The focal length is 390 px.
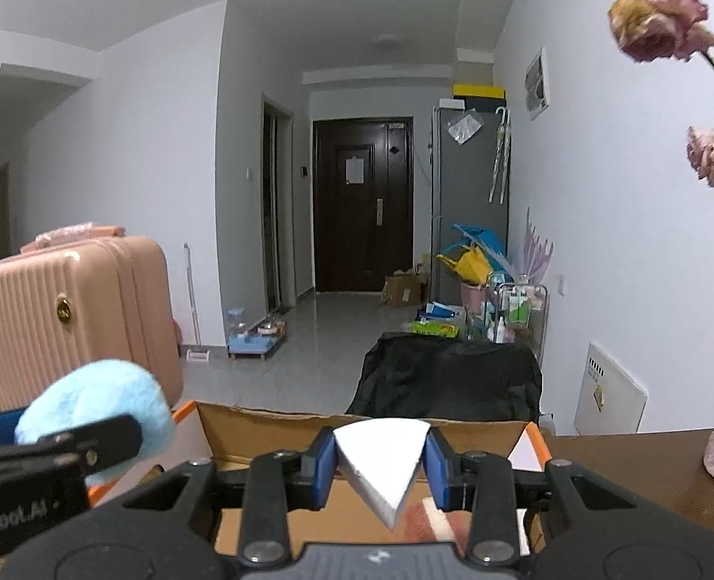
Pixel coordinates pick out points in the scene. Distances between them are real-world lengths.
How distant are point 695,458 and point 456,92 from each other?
2964 mm

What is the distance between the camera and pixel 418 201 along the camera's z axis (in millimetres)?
4477

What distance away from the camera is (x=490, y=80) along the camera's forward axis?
9.889 ft

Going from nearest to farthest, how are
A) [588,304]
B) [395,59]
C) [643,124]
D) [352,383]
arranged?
[643,124]
[588,304]
[352,383]
[395,59]

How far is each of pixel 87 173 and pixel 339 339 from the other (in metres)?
2.616

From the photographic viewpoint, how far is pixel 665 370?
71.1 cm

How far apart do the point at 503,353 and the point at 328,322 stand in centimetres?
273.5

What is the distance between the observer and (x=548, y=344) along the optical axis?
1.659 m

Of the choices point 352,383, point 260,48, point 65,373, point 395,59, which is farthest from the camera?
point 395,59

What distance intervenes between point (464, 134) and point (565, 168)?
128.3cm

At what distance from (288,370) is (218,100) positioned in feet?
6.433

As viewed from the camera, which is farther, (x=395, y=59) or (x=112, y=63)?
(x=395, y=59)

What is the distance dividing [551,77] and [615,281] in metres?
1.127

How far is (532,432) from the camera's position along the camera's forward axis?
288 millimetres

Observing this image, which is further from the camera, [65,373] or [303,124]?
[303,124]

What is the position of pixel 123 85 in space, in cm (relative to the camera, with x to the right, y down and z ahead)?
(-186.9, -170.8, 241.7)

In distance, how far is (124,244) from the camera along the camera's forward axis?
36.9 centimetres

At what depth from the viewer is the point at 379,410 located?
1.036 metres

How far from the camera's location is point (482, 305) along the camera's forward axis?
2.288 metres

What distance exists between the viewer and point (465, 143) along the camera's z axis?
102.87 inches

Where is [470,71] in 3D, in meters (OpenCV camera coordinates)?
(0.983, -2.034, 3.071)

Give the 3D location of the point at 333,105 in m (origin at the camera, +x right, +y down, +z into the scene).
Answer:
(-0.301, -2.224, 4.332)

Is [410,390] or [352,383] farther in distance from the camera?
[352,383]
